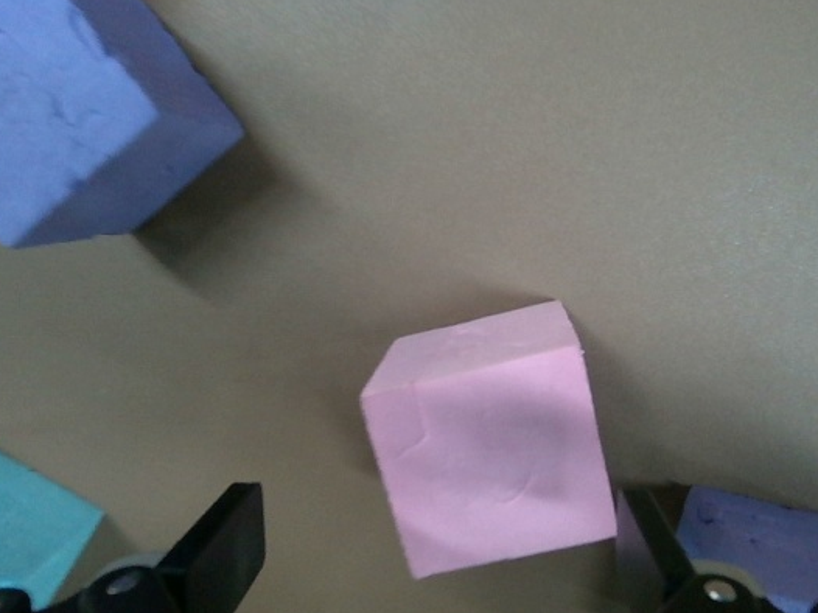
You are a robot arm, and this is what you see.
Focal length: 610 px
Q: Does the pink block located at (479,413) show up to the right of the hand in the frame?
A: Yep.
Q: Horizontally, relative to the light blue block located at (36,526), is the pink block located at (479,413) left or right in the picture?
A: Right.
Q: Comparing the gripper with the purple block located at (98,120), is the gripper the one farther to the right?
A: Yep.
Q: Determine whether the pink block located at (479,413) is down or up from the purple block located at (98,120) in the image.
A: Down.
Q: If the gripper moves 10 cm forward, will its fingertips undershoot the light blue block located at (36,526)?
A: Nope.
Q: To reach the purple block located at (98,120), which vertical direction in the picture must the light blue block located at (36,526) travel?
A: Up.
